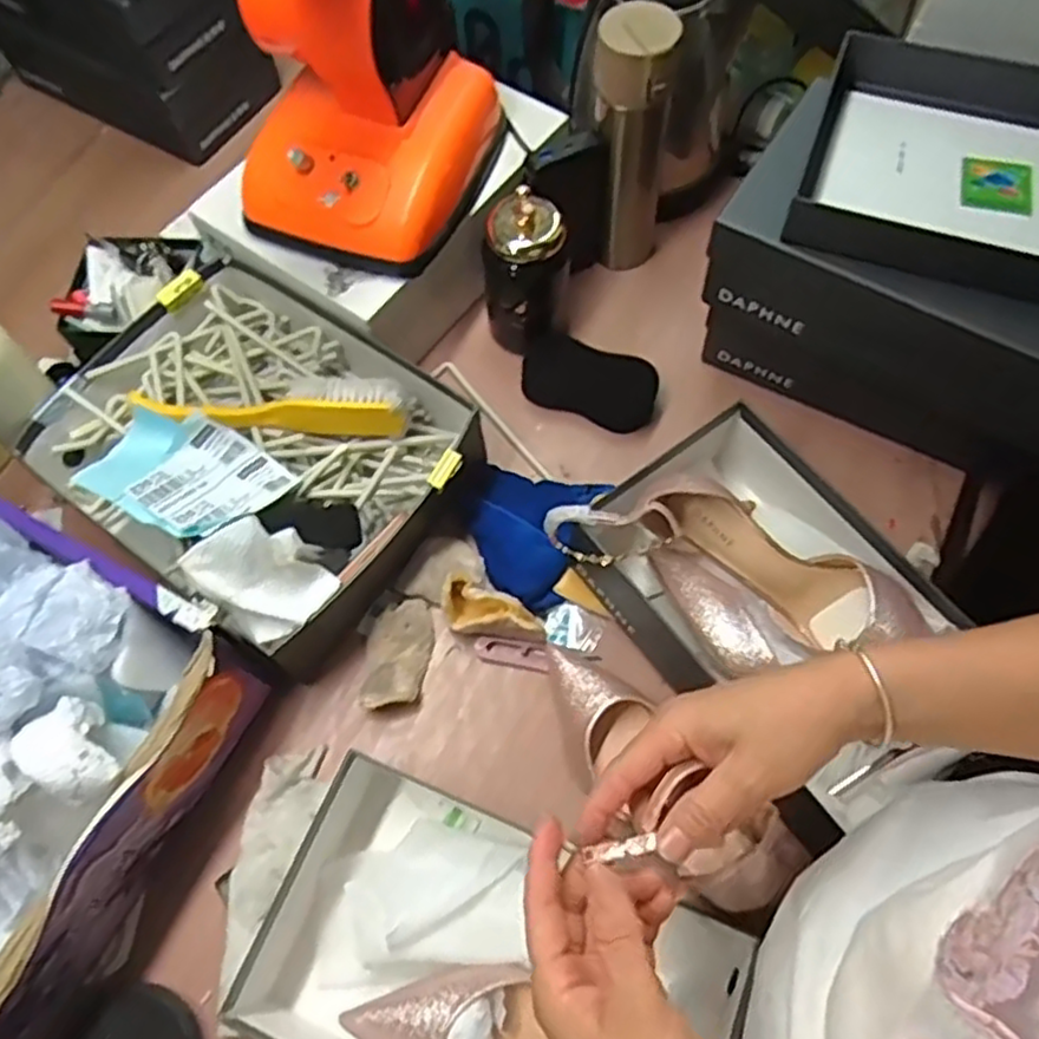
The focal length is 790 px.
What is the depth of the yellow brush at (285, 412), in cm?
67.2
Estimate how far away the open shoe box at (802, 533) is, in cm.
61.0
